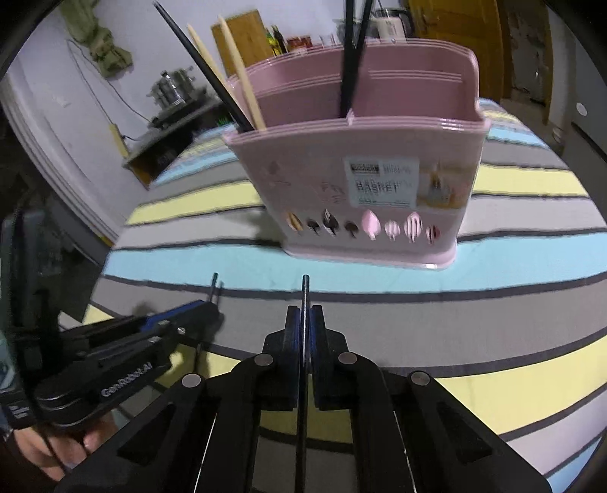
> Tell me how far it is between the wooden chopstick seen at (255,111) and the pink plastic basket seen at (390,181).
Straight line: 9.8 centimetres.
